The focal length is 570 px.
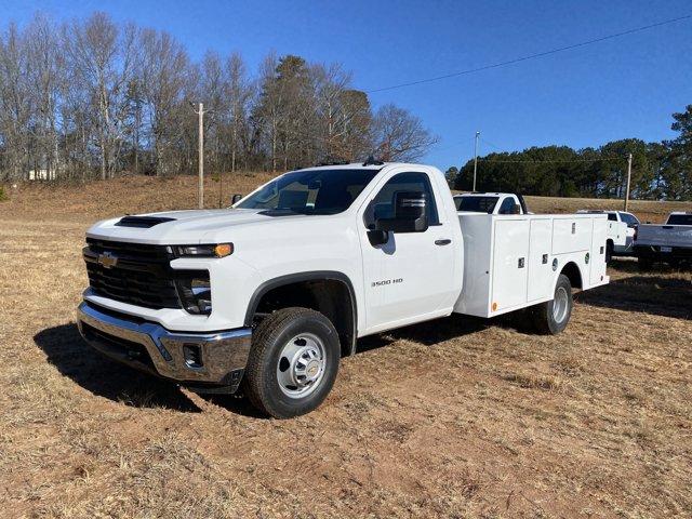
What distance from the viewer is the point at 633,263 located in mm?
17156

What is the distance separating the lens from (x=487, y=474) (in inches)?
136

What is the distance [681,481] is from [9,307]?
7641mm

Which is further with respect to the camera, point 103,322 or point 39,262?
point 39,262

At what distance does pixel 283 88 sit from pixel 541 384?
55.6 metres

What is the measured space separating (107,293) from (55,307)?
151 inches

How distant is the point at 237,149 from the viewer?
59.4m

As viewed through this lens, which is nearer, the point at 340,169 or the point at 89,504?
the point at 89,504

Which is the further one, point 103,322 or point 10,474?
point 103,322

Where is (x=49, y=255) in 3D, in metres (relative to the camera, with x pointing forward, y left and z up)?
(13.02, 6.81, 0.09)

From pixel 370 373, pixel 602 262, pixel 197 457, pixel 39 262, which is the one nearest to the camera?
pixel 197 457

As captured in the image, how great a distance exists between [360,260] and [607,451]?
219cm

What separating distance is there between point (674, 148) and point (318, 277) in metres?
78.8

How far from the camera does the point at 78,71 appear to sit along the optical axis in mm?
53719

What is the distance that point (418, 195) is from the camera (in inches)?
173

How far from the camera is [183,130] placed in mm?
57031

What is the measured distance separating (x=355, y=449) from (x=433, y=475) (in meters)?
0.57

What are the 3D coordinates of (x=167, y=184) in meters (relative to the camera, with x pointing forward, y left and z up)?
(44.41, 14.00, 5.88)

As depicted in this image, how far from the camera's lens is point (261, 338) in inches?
154

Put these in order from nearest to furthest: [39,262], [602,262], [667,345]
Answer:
[667,345], [602,262], [39,262]

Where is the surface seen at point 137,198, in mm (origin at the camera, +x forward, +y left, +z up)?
(39375, 14441, 4238)

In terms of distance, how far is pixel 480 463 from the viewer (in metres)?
3.61

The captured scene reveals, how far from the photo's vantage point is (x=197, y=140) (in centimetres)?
5741
